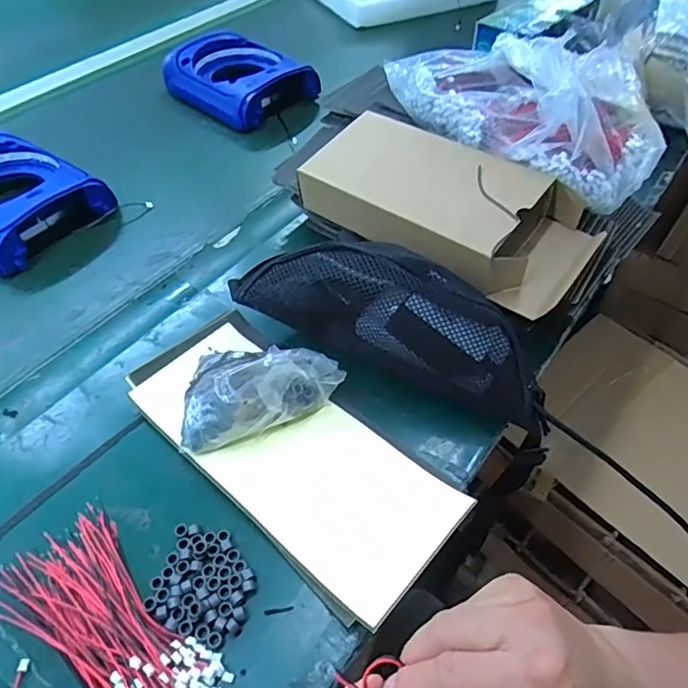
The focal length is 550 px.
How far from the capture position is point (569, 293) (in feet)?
1.668

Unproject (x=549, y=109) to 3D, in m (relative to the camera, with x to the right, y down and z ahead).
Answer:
(0.188, -0.214, 0.499)

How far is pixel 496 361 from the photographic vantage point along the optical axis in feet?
1.513

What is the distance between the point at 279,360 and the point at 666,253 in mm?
1044

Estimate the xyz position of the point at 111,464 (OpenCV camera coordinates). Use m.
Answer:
(-0.198, 0.103, 0.465)

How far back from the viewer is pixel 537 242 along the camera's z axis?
1.797ft

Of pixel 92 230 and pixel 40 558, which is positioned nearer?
pixel 40 558

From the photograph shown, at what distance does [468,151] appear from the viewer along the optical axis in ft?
1.805

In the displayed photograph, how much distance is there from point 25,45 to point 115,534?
4.075 ft

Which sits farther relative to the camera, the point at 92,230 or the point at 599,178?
the point at 92,230

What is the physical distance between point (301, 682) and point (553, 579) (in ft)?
2.069

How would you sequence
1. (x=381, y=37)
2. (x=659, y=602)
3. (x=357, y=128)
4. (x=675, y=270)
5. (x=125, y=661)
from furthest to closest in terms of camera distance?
(x=675, y=270)
(x=381, y=37)
(x=659, y=602)
(x=357, y=128)
(x=125, y=661)

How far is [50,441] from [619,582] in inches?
31.02

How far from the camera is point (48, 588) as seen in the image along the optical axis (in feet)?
1.307

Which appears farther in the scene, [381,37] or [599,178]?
[381,37]

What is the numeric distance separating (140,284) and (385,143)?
1.010ft

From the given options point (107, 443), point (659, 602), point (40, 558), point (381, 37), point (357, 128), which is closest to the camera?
point (40, 558)

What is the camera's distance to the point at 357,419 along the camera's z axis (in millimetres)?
475

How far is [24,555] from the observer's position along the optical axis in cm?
41.6

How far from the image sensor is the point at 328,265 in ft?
1.606

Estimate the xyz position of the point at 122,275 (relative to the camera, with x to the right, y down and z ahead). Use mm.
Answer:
(-254, -78, 625)

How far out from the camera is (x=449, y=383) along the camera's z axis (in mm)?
490

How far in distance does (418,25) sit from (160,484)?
0.935 meters
